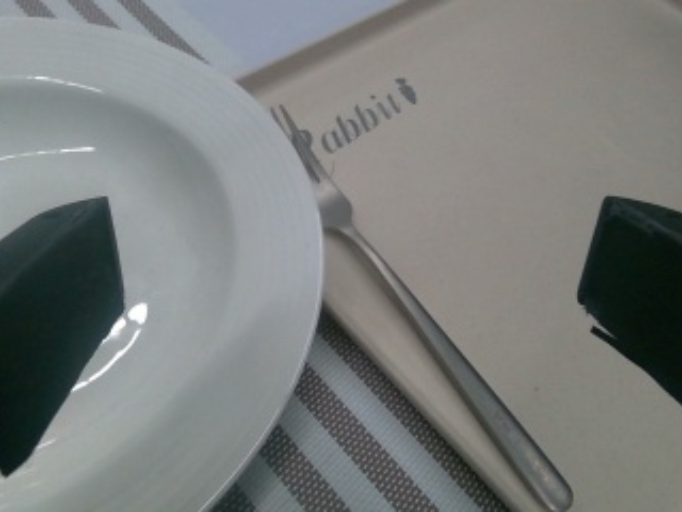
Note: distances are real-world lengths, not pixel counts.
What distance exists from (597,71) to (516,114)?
81 millimetres

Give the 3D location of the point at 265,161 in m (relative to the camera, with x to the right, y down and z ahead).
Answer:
(-0.029, -0.037, 0.178)

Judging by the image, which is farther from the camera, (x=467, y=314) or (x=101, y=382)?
(x=467, y=314)

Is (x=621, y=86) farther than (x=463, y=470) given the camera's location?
Yes

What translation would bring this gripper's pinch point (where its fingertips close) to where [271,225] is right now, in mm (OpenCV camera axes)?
(-25, -7, 59)

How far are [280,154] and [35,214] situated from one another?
10.1 centimetres

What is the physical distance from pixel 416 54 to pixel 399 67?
0.02 m

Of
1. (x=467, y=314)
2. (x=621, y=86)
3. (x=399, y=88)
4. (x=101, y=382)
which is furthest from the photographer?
(x=621, y=86)

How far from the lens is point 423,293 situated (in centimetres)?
19.8

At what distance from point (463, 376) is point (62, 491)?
13.7cm

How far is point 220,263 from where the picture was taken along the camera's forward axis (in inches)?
6.64

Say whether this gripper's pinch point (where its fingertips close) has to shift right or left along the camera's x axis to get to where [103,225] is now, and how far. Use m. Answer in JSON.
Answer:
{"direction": "left", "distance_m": 0.042}

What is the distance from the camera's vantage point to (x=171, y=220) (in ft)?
0.61

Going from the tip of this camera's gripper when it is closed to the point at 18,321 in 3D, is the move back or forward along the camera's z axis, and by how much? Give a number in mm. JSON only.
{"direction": "back", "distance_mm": 48}

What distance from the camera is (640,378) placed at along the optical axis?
198 millimetres

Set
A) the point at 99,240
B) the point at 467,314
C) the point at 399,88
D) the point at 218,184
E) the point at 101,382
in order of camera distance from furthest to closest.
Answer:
the point at 399,88, the point at 467,314, the point at 218,184, the point at 101,382, the point at 99,240

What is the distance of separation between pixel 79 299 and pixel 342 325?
4.60 inches

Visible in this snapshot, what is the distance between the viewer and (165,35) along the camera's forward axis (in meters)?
0.25

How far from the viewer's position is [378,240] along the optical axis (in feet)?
0.68

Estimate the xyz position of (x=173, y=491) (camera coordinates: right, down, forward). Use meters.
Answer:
(-0.045, 0.063, 0.121)

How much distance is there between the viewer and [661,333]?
75 millimetres

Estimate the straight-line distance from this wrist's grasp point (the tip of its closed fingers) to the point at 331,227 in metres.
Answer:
0.10

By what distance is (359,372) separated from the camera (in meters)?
0.18

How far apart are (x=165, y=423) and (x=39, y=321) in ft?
0.27

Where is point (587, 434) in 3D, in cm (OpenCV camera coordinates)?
(9.5, 6.9, 18.2)

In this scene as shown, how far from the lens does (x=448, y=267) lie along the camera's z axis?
0.21m

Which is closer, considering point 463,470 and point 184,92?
point 463,470
